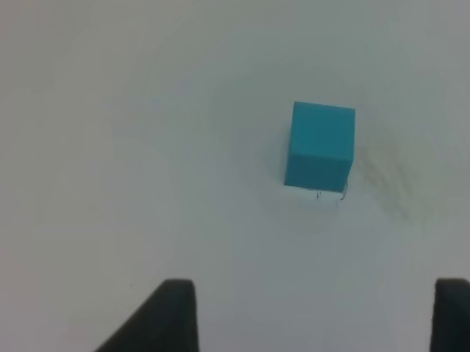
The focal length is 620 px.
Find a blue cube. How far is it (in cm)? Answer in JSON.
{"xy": [320, 146], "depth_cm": 36.4}
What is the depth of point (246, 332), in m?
0.335
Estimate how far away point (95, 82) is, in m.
0.438
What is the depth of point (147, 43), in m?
0.466
